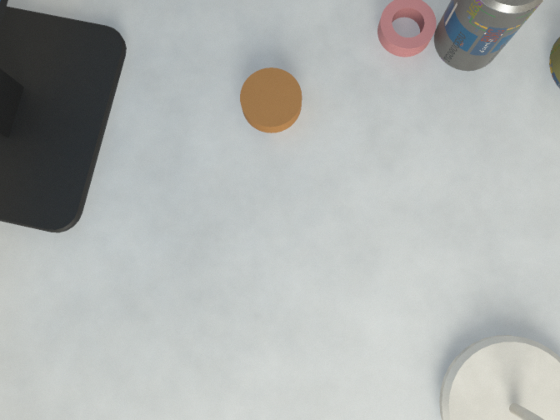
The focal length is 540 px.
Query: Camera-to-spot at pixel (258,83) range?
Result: 0.536 m.
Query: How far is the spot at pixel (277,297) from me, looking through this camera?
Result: 0.524 m.
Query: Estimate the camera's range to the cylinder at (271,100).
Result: 0.533 m.
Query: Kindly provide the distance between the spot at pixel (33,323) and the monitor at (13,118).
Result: 0.205 m.
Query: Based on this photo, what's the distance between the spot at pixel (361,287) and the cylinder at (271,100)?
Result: 0.202 m.
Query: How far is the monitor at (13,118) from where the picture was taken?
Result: 0.546 m.
